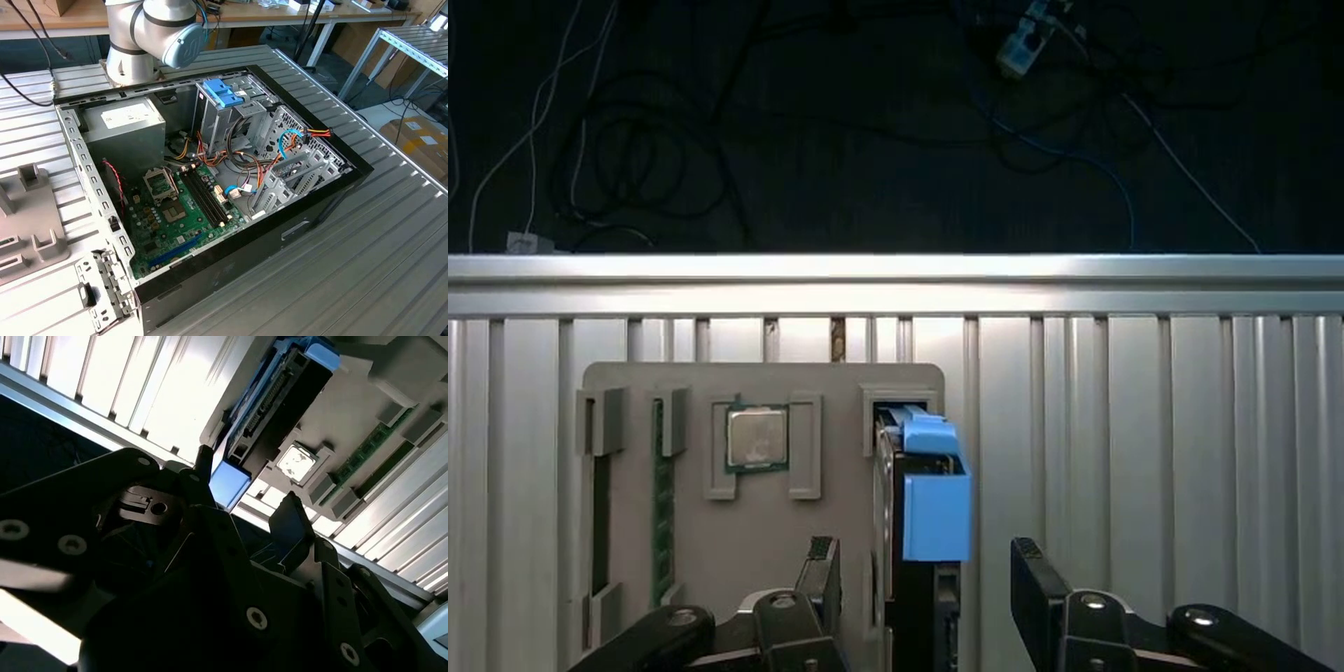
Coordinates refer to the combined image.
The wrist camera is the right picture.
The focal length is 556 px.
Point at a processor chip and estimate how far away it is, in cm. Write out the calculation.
Location: (757, 438)
Edges: (726, 437), (787, 437)
Size in pixels = 787 - 726 = 61 px
True size ≈ 3.3 cm
Depth = focal length * true size / size in pixels = 556 * 3.3 / 61 = 30.1 cm
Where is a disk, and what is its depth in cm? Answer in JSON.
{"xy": [924, 484], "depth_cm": 16.9}
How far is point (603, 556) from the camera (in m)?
0.308
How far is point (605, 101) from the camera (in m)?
1.158
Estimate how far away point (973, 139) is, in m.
1.184
